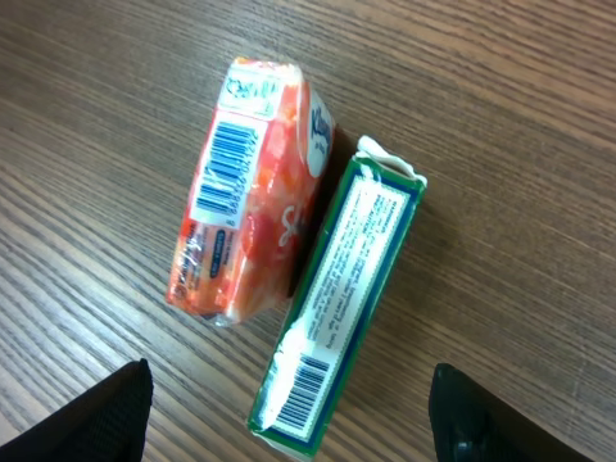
Where along the depth axis is the green box at (340, 302), counting from the camera? Answer in a sentence.
The green box at (340, 302) sits about 12.8 centimetres away.
Are the camera and the orange tissue pack at (249, 193) less than 5 centimetres apart? (Y/N)
N
distance the green box at (340, 302) and the orange tissue pack at (249, 193)
Answer in a sentence.
My estimate is 4.4 centimetres.
Check which of point (540, 109) and point (22, 81) is farther from the camera. Answer in a sentence.
Point (22, 81) lies farther out.
Estimate the camera's range to point (560, 44). Tell me briefly.
Maybe 14.6 centimetres.
Of the two, point (413, 80) and point (277, 411), which is closest to the camera? Answer in a sentence.
That would be point (277, 411).
